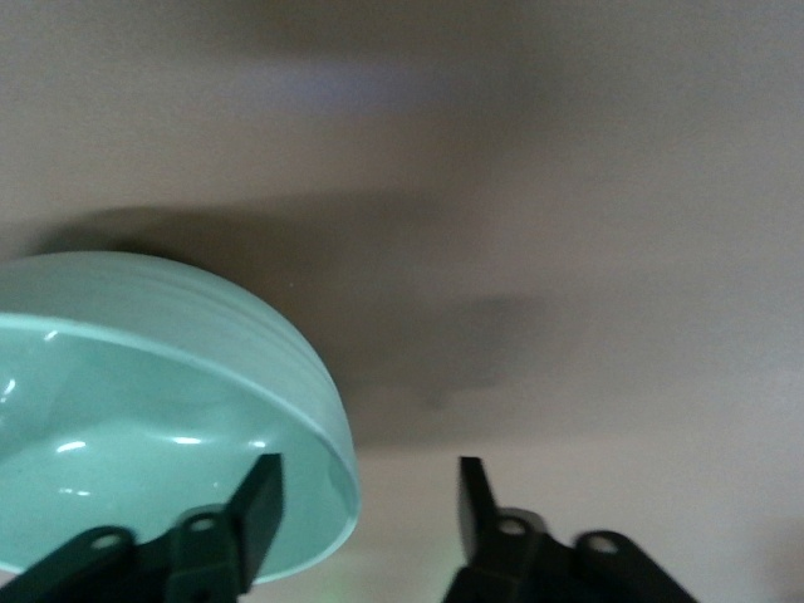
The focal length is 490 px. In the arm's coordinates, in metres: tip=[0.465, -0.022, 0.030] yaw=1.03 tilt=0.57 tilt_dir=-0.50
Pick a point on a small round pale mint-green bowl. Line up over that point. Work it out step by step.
Small round pale mint-green bowl: pixel (152, 377)
Where the gripper would land: (374, 393)
Gap right in the picture ≈ -0.077 m
Gap up in the picture ≈ 0.023 m
Picture right, in the arm's axes = (cos(yaw), sin(yaw)) = (cos(1.03), sin(1.03)) = (0.515, 0.857)
Picture up, in the arm's axes = (-sin(yaw), cos(yaw)) = (-0.857, 0.515)
Move = gap right · picture right + gap up · picture up = -0.077 · (0.515, 0.857) + 0.023 · (-0.857, 0.515) = (-0.059, -0.054) m
New position = tip + move = (0.465, -0.022) + (-0.059, -0.054) = (0.406, -0.076) m
Length of the move = √((-0.059)² + (-0.054)²) = 0.080 m
Lined up to begin with (within 0.02 m)? 0.080 ≥ 0.02, so no
